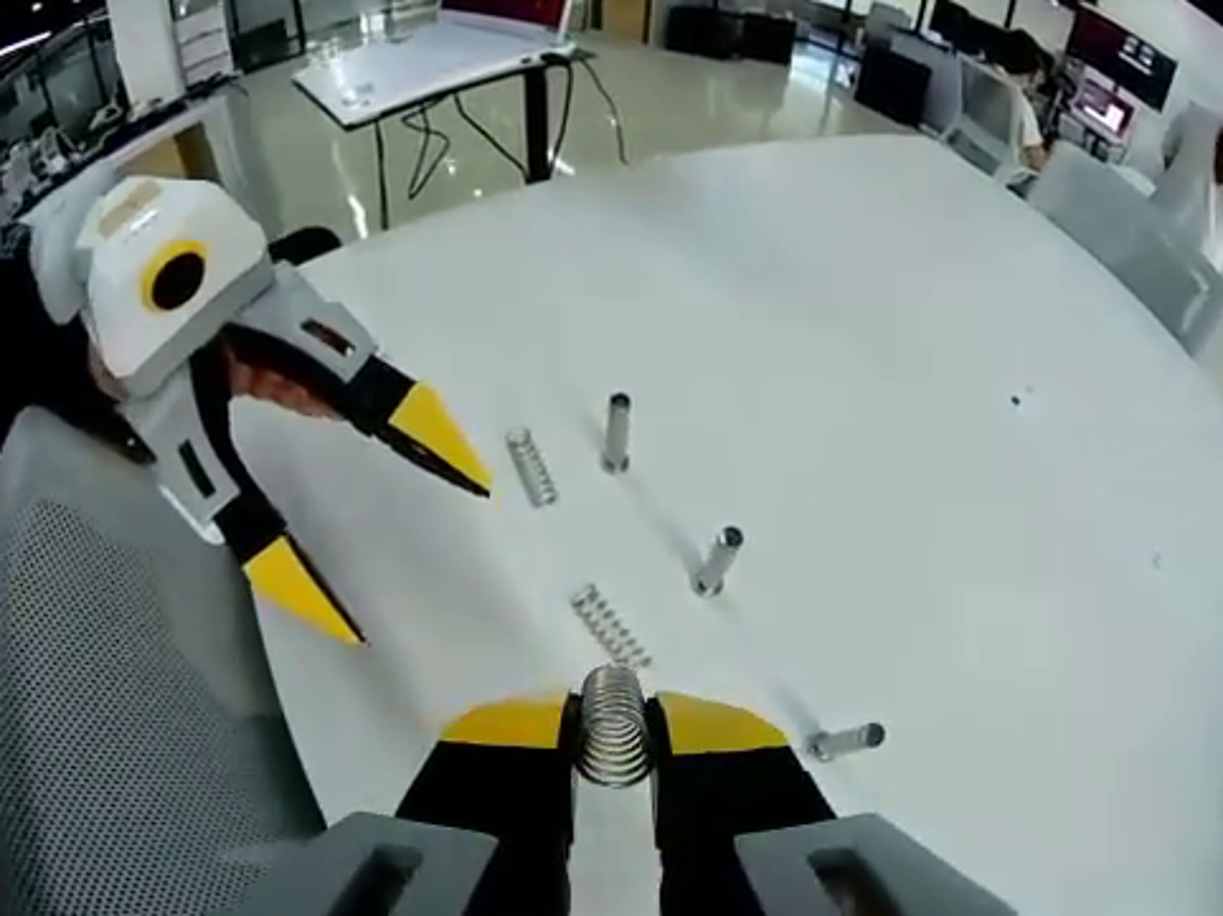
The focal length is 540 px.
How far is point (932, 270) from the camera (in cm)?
53.0
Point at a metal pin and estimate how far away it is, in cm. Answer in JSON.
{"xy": [617, 417], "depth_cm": 30.1}
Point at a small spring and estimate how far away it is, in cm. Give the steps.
Pixel: (589, 605)
Edges: (579, 589), (637, 666)
Apparent size = sqrt((637 - 579)^2 + (666 - 589)^2) = 96 px
Physical size ≈ 5.3 cm
Distance = focal length * physical size / apparent size = 540 * 5.3 / 96 = 29.8 cm
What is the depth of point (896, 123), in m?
2.773
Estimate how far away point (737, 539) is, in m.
0.257
